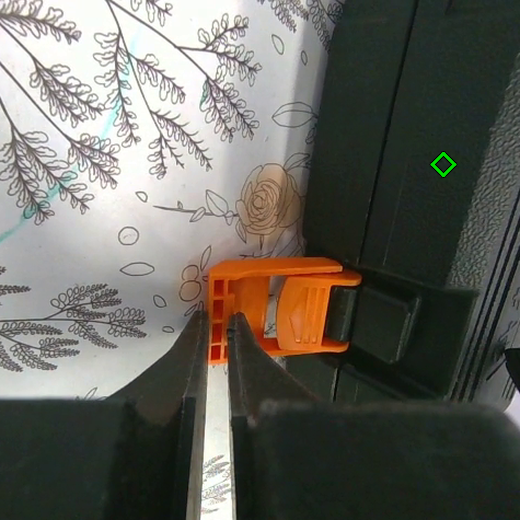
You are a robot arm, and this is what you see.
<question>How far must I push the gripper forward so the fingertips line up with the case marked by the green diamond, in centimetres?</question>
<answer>~1.3 cm</answer>
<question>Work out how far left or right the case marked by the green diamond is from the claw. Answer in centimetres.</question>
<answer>6.2 cm to the right</answer>
